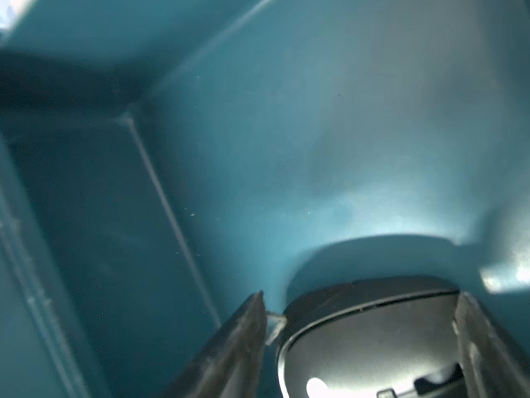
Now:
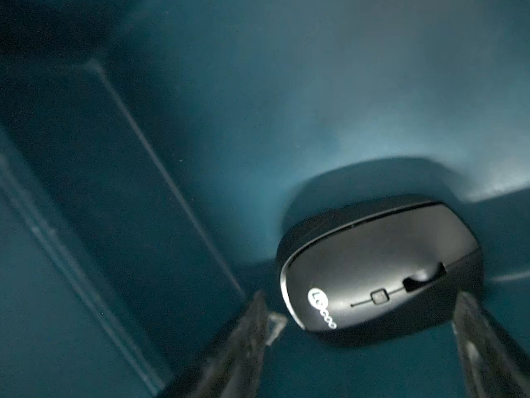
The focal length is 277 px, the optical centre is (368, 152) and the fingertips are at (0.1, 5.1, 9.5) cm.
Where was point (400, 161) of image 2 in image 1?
[415, 239]
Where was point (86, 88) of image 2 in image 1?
[115, 140]
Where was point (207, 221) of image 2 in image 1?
[211, 279]
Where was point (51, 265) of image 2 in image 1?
[39, 341]
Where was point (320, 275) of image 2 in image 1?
[322, 364]
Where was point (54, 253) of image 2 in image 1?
[44, 327]
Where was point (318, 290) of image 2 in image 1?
[319, 381]
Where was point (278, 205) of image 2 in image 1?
[285, 271]
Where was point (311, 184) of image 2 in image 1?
[321, 252]
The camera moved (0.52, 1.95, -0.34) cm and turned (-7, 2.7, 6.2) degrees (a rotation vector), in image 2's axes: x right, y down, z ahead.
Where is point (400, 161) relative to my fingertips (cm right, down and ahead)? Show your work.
Same point in image 1: (415, 239)
Lens distortion: small, but non-square pixels can throw off triangulation
Depth by eye ≈ 12.4 cm
Right of the camera = (x − centre x) × depth / focal length = (400 − 368) × 12.4 / 277 = 1.4 cm
Down from the camera = (y − centre y) × depth / focal length = (161 − 152) × 12.4 / 277 = 0.4 cm
From the fingertips = (right, down, depth) − fingertips = (1.4, 0.4, 12.4) − (0.1, 5.1, 9.5) = (1.3, -4.7, 2.9) cm
Would closing now pinch that exact spot? no
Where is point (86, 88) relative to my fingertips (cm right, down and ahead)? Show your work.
Same point in image 1: (115, 140)
Lens distortion: small, but non-square pixels can throw off triangulation
Depth by eye ≈ 13.5 cm
Right of the camera ≈ -13.8 cm
Down from the camera ≈ -2.9 cm
From the fingertips = (right, down, depth) − fingertips = (-13.8, -2.9, 13.5) − (0.1, 5.1, 9.5) = (-13.9, -8.0, 4.0) cm
Would closing now pinch that exact spot? no
